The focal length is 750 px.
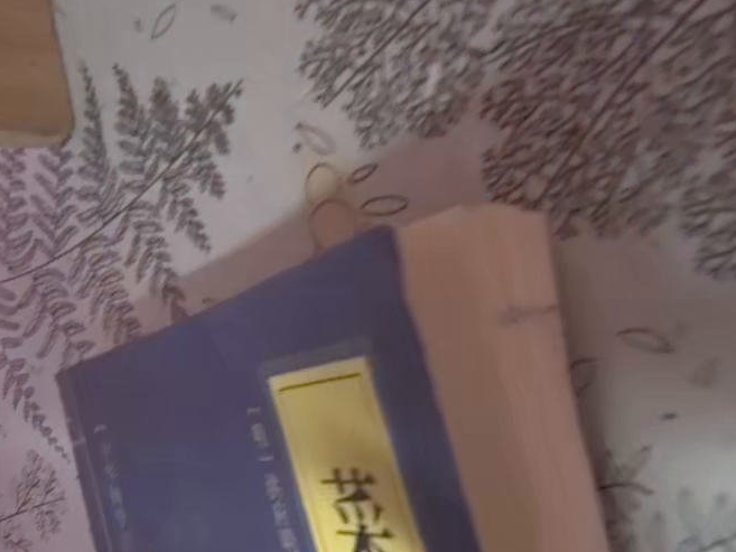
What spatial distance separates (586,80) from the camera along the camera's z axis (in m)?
0.117

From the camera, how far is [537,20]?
121 millimetres

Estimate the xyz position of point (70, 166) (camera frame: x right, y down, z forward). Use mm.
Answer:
(-76, -25, 194)

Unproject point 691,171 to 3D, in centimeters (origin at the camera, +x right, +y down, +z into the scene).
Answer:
(4.5, -1.3, 10.9)

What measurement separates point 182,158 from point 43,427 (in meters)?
0.092

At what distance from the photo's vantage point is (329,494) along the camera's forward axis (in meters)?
0.117

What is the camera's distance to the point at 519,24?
0.404ft

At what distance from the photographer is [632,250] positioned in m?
0.114

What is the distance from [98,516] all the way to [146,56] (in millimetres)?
97

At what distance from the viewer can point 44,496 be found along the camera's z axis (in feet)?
0.697

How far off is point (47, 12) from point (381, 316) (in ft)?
0.433

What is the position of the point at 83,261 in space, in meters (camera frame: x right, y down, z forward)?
(-0.074, -0.003, 0.193)

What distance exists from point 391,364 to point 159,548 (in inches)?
2.86

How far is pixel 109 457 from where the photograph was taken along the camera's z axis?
157 mm

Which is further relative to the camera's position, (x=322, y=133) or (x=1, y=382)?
(x=1, y=382)

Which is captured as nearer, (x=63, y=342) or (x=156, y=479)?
(x=156, y=479)

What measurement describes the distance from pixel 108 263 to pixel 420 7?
0.099 metres

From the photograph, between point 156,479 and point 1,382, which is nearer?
point 156,479

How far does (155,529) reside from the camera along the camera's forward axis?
0.488 feet

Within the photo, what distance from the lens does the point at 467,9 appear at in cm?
12.8

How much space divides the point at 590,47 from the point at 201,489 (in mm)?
96
